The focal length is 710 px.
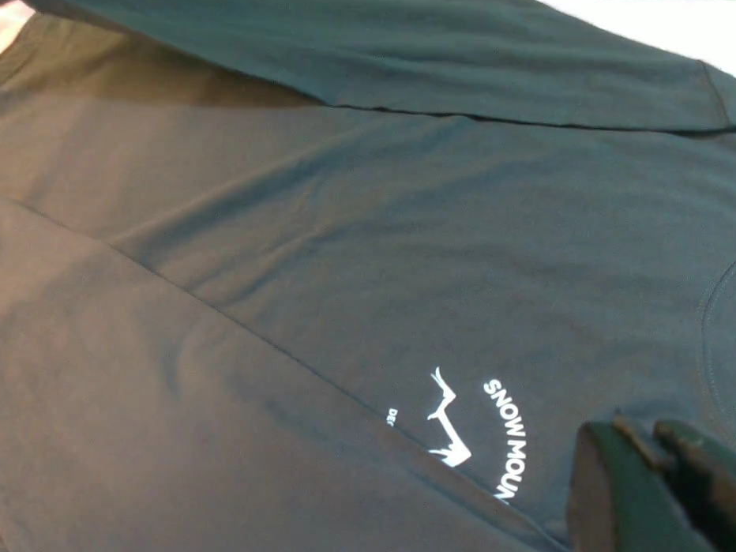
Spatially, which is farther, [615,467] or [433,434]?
[433,434]

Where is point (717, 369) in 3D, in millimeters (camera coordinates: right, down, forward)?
(183, 49, 377)

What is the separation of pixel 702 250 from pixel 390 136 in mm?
218

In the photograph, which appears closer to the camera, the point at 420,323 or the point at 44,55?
the point at 420,323

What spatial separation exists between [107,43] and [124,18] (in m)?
0.029

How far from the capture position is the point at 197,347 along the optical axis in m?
0.437

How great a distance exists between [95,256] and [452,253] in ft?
0.799

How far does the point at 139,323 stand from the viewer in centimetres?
45.4

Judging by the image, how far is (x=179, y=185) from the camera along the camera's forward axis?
0.522 m

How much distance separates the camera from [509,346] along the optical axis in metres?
0.405

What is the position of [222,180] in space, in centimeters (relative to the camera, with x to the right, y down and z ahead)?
(-10.5, -6.9, 51.5)

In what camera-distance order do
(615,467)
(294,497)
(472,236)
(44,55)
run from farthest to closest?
(44,55) → (472,236) → (294,497) → (615,467)

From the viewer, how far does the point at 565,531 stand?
34.3 cm

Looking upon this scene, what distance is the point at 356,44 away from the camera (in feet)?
1.886

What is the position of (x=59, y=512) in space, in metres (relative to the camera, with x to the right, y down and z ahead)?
(-0.168, 0.129, 0.390)

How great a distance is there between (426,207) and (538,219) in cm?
7.2

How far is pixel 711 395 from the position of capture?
0.370 m

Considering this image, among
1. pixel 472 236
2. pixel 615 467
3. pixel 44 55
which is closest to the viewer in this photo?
pixel 615 467

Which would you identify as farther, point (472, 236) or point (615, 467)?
point (472, 236)

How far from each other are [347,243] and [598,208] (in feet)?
0.522

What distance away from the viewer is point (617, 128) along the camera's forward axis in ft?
1.591

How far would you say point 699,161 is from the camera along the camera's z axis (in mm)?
458

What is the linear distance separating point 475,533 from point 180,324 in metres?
0.219
